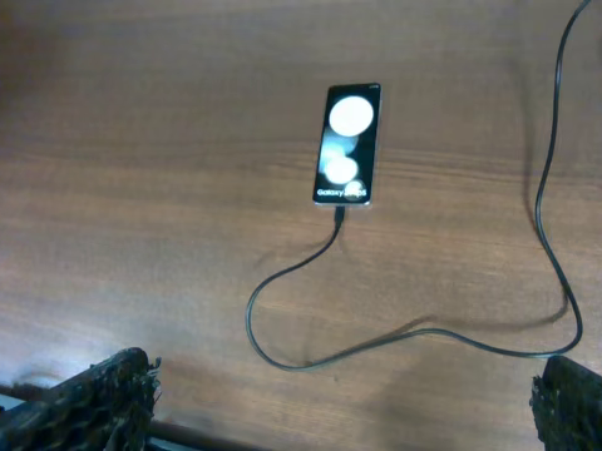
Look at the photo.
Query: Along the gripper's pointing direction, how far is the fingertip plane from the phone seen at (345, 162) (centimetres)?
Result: 41.0 cm.
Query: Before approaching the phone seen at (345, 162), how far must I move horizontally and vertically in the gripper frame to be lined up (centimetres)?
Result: 0.7 cm left / 6.5 cm down.
